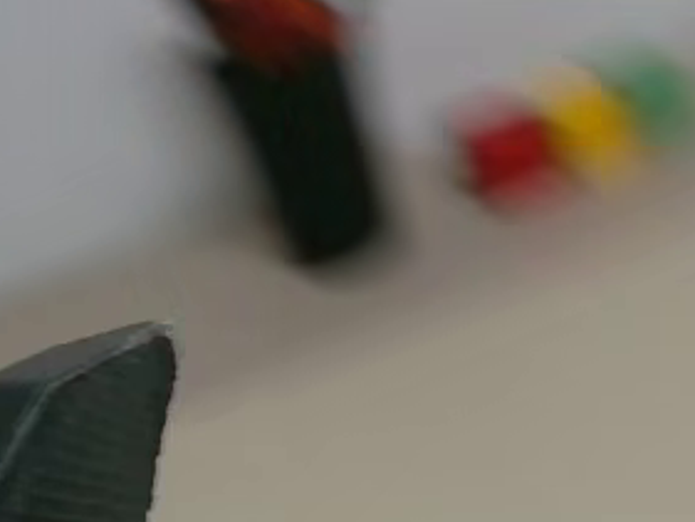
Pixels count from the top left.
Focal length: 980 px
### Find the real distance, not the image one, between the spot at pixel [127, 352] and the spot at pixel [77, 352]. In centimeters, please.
about 0.4 centimeters

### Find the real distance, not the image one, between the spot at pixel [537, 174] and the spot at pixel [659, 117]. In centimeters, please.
about 7.0 centimeters

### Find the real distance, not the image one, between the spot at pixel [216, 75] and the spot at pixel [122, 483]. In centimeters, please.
about 39.3 centimeters

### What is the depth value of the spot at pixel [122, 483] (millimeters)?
about 92 millimeters

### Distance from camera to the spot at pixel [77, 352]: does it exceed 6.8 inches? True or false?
false

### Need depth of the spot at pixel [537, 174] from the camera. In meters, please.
about 0.501 meters

